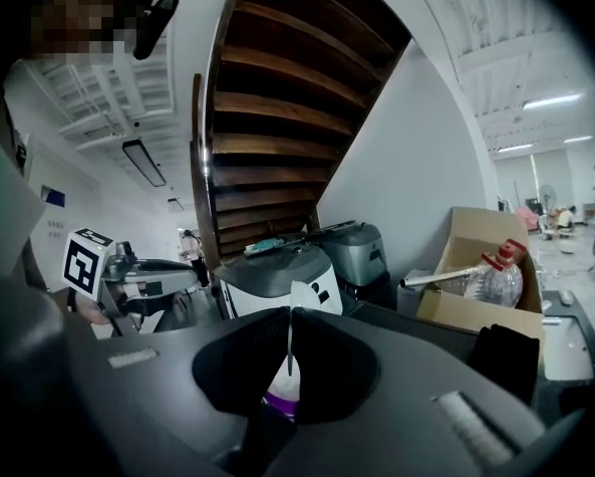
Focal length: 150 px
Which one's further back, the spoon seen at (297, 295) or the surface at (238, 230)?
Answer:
The surface at (238, 230).
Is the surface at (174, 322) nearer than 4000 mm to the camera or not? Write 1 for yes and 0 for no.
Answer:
1
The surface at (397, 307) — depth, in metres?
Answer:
0.860 m.
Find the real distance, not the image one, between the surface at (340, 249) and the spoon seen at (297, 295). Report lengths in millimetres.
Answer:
954 mm.
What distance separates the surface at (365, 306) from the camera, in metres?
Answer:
0.529 m.
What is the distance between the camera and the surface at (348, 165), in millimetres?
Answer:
1382 mm.
